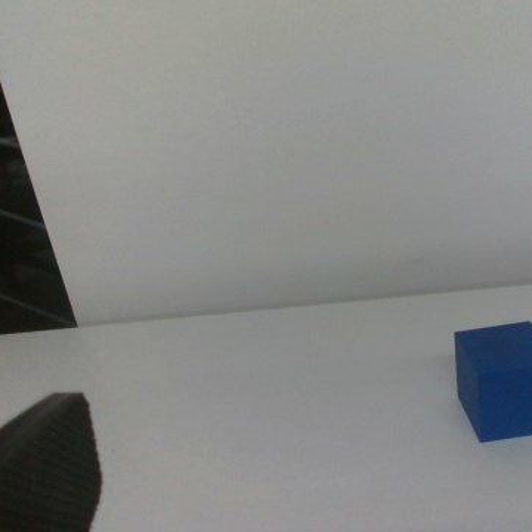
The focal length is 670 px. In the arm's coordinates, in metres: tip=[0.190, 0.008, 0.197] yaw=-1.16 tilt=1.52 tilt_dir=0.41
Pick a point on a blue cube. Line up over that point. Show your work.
Blue cube: at (506, 380)
Where the gripper would land: below the picture
Gap right in the picture ≈ 0.086 m
Gap up in the picture ≈ 0.228 m
Picture right, in the arm's axes = (cos(yaw), sin(yaw)) = (cos(-1.16), sin(-1.16)) = (0.399, -0.917)
Picture up, in the arm's axes = (-sin(yaw), cos(yaw)) = (0.917, 0.399)
Move = gap right × picture right + gap up × picture up = 0.086 × (0.399, -0.917) + 0.228 × (0.917, 0.399) = (0.243, 0.012) m
Target = tip + move = (0.190, 0.008) + (0.243, 0.012) = (0.433, 0.020) m
Distance to move = √(0.243² + 0.012²) = 0.243 m
Already lined up (within 0.02 m)? 0.243 ≥ 0.02, so no
